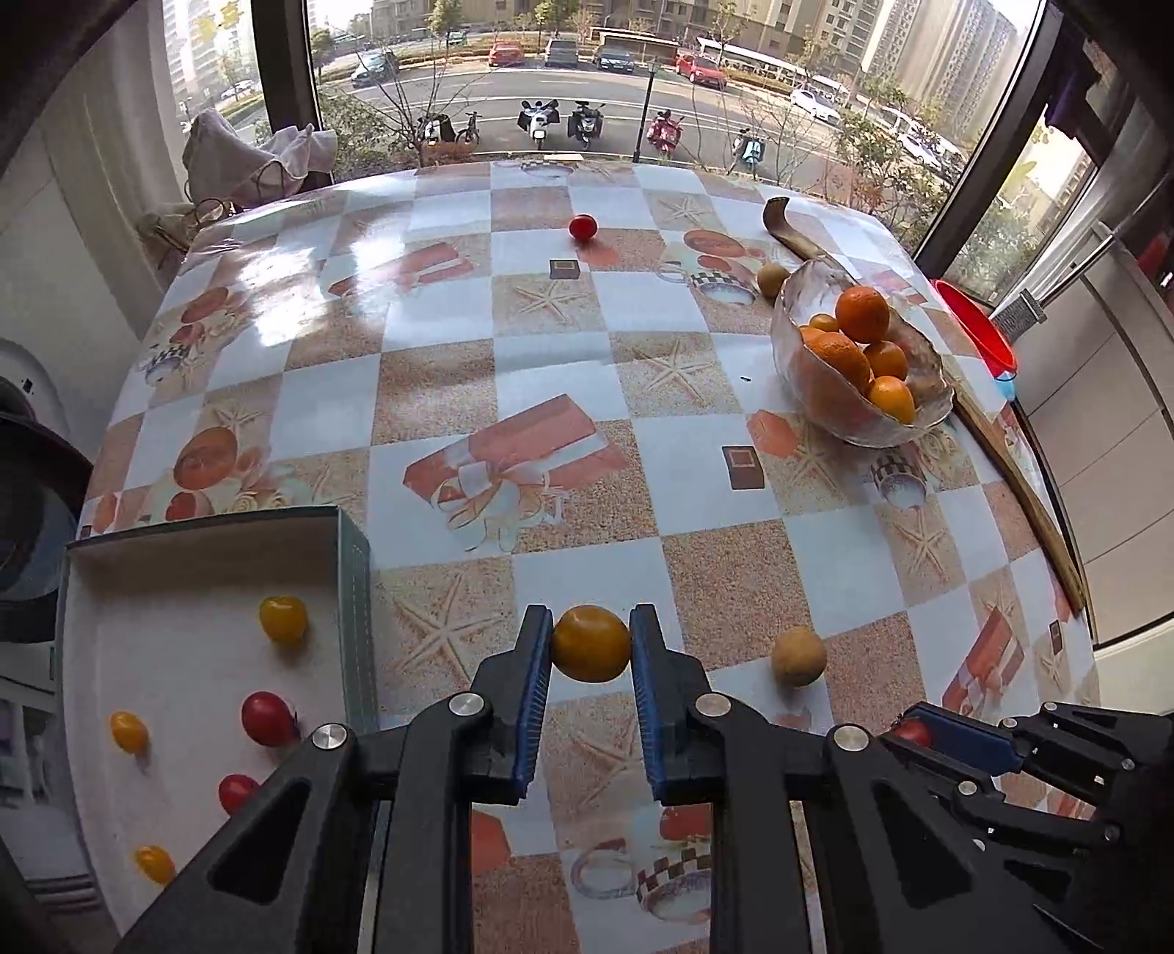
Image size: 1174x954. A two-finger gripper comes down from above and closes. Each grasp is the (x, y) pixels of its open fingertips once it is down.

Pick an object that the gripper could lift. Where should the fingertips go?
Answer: [[282, 669], [308, 579]]

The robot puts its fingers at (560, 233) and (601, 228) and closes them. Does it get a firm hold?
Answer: Yes

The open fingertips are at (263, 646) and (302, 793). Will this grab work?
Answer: Yes

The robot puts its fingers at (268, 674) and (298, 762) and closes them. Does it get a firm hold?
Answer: Yes

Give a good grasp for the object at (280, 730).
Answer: [[271, 667], [287, 771]]

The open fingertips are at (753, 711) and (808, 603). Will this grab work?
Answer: Yes

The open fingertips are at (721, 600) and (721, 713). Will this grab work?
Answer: No

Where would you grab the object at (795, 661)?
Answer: [[779, 609], [796, 712]]

